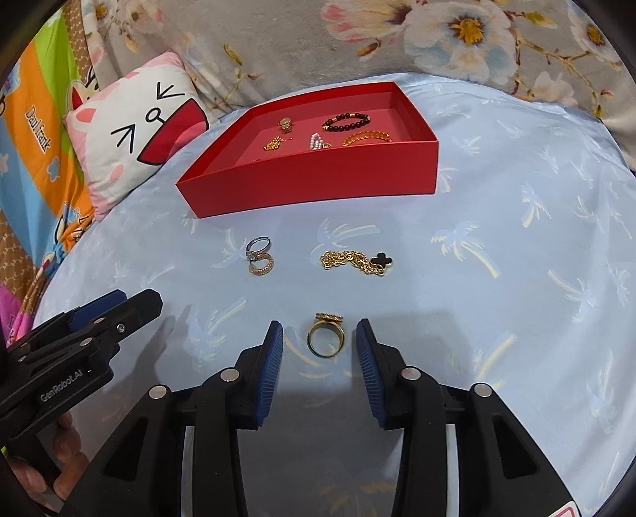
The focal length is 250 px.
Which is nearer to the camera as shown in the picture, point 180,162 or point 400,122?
point 400,122

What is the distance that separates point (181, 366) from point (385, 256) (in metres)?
0.15

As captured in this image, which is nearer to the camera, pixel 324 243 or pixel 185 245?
pixel 324 243

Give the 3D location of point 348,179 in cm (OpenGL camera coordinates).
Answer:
(2.3, 7.0, -18.7)

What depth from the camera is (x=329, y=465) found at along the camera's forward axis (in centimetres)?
8.7

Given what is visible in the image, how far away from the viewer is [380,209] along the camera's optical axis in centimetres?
18.6

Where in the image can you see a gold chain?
[353,261]

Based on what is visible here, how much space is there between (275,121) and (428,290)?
0.37 meters

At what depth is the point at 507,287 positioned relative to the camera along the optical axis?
0.393 ft

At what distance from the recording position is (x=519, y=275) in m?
0.12

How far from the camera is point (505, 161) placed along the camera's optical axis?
0.614ft

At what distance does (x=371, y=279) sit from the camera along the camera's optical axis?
14.8 cm

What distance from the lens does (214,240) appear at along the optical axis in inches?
8.26

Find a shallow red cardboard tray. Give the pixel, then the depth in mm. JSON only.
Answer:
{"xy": [310, 186], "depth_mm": 198}

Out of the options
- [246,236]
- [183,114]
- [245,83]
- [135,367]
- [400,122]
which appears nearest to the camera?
[135,367]

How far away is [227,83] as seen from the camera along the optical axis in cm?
44.1

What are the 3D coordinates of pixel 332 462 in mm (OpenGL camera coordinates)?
(6, -90, -87)

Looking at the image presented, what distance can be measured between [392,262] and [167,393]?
0.14m

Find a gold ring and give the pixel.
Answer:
(326,338)

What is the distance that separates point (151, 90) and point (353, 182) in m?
0.54
